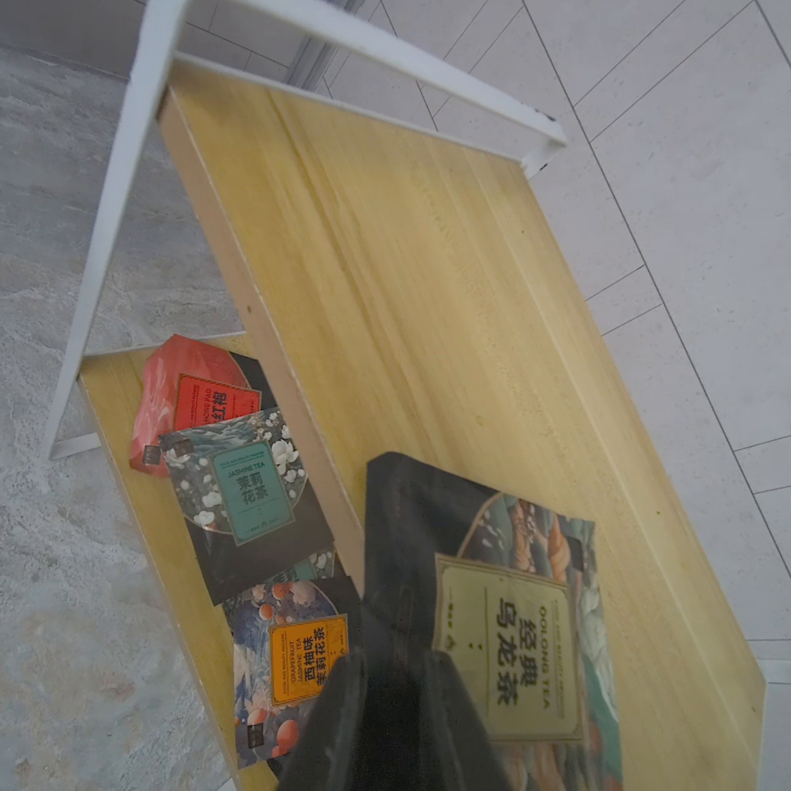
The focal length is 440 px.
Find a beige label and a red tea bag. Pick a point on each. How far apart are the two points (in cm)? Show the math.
Beige label: pixel (516, 637), depth: about 12.2 cm
Red tea bag: pixel (182, 405), depth: about 25.8 cm
Difference across the image: about 16.9 cm
Depth difference = 25.8 - 12.2 = 13.6 cm
Straight-line distance = sqrt(difference across the image^2 + depth difference^2) = sqrt(16.9^2 + 13.6^2) = 21.7 cm
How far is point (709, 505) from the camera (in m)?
0.41
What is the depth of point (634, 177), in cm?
40.2
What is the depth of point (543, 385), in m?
0.18
